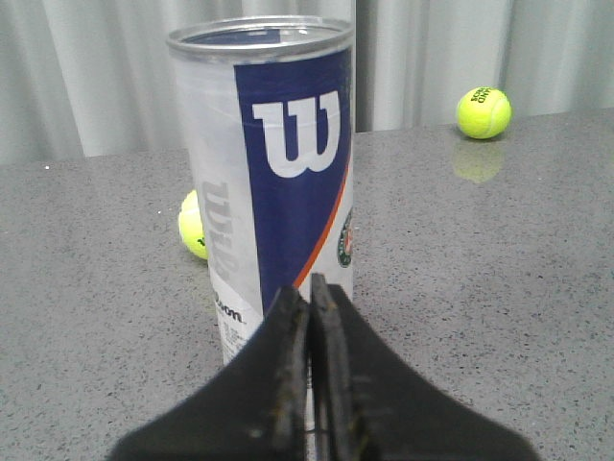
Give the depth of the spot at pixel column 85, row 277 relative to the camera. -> ~40.3 centimetres.
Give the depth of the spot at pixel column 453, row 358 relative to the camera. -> ~30.6 centimetres.
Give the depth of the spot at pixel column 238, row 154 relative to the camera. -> ~18.0 centimetres.
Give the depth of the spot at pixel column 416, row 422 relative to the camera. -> ~6.3 centimetres.
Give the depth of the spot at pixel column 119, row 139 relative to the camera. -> ~64.7 centimetres.
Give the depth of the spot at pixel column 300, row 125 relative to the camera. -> ~17.6 centimetres.
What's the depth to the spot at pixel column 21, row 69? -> ~59.9 centimetres.
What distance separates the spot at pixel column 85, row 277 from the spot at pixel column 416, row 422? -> ~39.8 centimetres.
